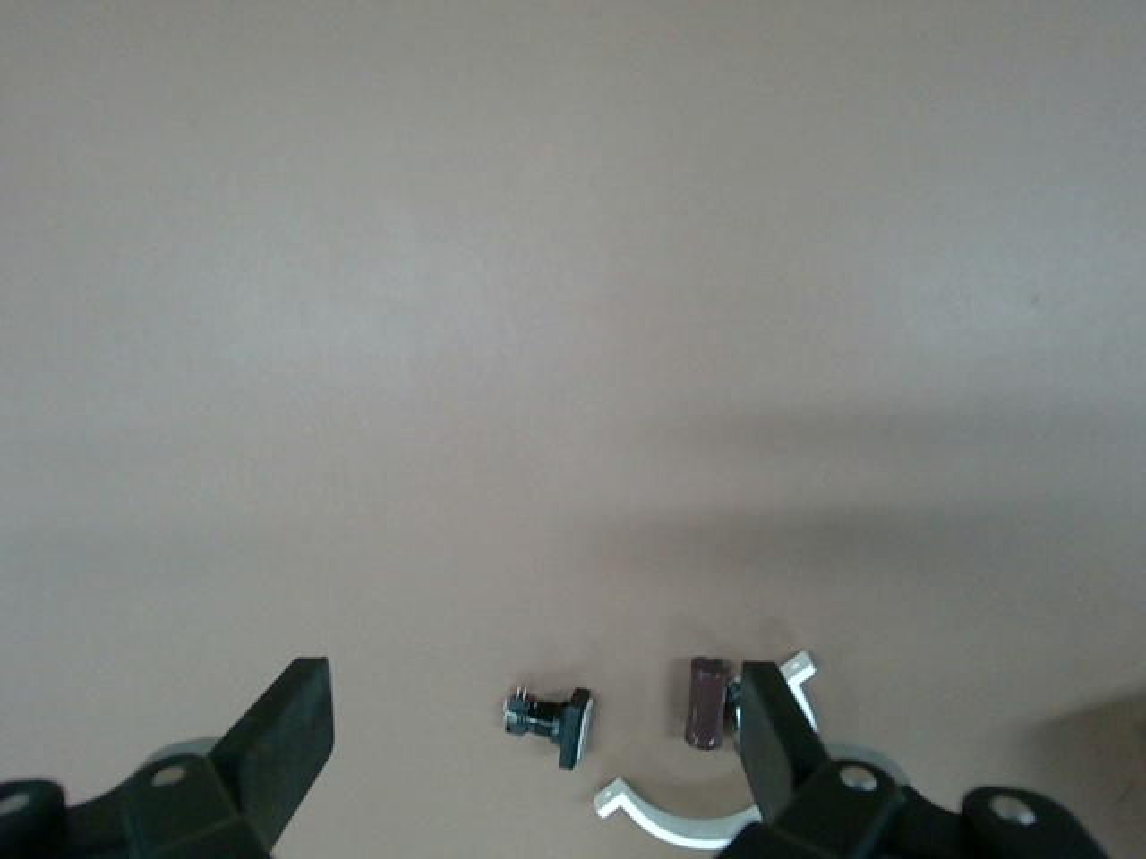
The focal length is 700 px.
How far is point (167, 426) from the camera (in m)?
0.53
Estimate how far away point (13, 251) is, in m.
0.52
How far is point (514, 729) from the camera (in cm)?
52.4
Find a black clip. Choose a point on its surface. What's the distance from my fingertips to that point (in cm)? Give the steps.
Where the fingertips would meet: pixel (535, 699), depth ≈ 16.4 cm
Black clip: pixel (552, 722), depth ≈ 51.9 cm
Ahead = object depth − fingertip depth = 51.9 − 16.4 = 35.5 cm
Right of the fingertips ≈ -0.9 cm
Down from the fingertips ≈ 15.1 cm
Distance = √(ahead² + right² + down²) = √(35.5² + (-0.9)² + 15.1²) = 38.6 cm
